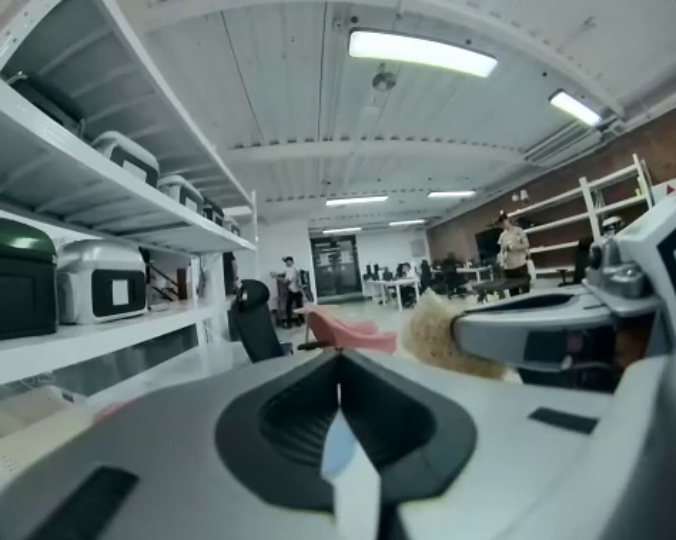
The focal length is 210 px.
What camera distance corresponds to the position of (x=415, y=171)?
12.177 feet

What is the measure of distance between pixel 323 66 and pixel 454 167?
10.733 feet

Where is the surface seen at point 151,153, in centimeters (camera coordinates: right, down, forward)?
(-101.1, -60.0, 84.1)

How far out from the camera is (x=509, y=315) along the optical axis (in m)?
0.114

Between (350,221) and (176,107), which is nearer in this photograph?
(176,107)

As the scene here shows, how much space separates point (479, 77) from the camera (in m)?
1.461

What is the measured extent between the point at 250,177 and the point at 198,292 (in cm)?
226.8

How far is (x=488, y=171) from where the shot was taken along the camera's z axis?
380.1cm

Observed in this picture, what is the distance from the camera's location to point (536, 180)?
3.391m

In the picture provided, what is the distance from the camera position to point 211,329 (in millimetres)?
1822

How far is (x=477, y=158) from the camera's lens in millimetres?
2990

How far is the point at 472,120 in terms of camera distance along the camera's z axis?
2.197 m

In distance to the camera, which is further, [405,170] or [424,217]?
[424,217]

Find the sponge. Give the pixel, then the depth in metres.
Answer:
[432, 335], 0.159 metres

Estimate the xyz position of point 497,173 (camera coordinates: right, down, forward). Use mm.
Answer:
(3541, -2067, 3823)

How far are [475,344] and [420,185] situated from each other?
5062 mm

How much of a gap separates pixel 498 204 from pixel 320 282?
491.1 centimetres

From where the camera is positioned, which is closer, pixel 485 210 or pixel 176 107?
pixel 176 107
